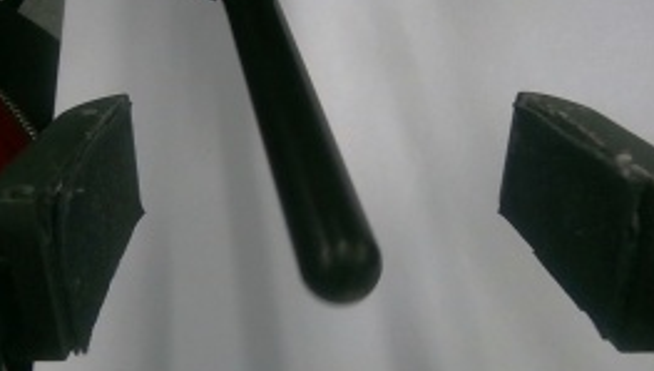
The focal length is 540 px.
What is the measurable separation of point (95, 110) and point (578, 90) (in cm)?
17.0

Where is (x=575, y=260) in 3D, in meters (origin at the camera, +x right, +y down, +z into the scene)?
(0.040, 0.012, 0.091)

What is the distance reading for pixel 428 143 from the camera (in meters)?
0.20

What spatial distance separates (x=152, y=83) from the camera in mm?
223

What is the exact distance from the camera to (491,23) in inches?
8.40

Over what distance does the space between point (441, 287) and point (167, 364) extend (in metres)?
0.09

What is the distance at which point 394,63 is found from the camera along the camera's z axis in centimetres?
21.2

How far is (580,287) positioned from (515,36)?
0.472 ft

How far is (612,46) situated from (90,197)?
19.5cm

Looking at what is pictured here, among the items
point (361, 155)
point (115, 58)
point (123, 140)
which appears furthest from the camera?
point (115, 58)

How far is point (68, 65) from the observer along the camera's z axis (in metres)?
0.23

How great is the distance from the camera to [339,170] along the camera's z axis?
8.0 cm

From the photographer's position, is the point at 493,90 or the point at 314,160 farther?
the point at 493,90

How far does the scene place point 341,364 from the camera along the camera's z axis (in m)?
0.17

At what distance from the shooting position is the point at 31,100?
236mm

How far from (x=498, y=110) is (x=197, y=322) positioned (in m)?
0.13

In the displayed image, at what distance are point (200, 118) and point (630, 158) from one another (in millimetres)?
164

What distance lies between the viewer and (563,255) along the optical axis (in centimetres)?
9.4

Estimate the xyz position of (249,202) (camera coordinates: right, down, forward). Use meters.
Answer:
(-0.028, 0.006, 0.196)

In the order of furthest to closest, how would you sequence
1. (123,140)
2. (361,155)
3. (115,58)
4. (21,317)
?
1. (115,58)
2. (361,155)
3. (123,140)
4. (21,317)

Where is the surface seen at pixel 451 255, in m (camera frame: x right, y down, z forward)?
(0.039, 0.022, 0.180)

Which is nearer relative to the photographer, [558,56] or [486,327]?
[486,327]

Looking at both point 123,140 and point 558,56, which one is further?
point 558,56
